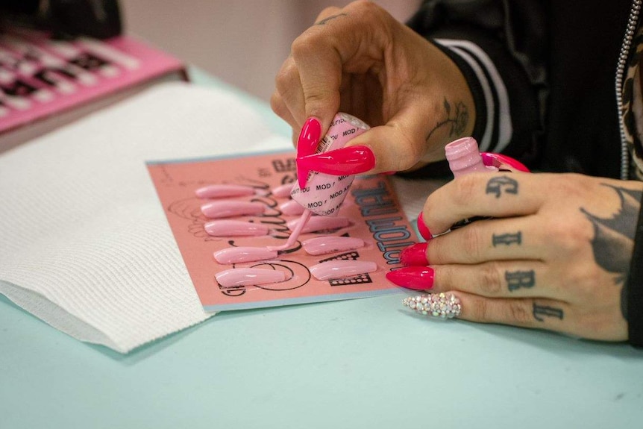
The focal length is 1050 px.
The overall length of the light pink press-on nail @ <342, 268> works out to 0.03m.
